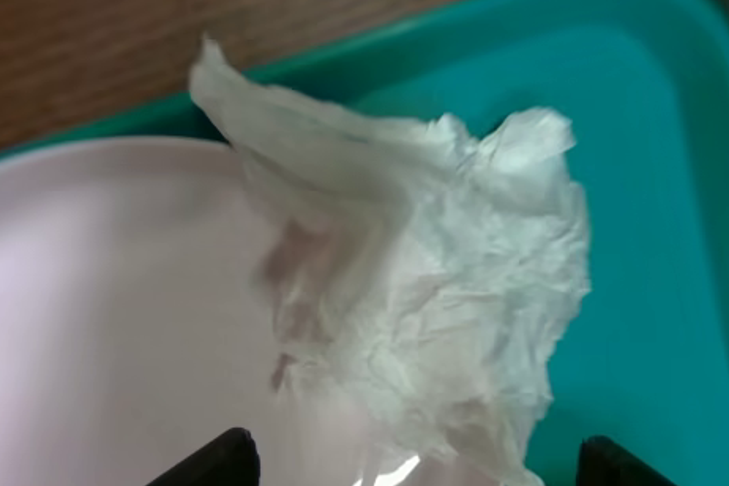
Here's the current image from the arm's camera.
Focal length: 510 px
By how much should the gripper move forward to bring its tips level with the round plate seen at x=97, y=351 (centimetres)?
4.8 centimetres
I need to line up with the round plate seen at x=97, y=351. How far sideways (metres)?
0.090 metres to the left
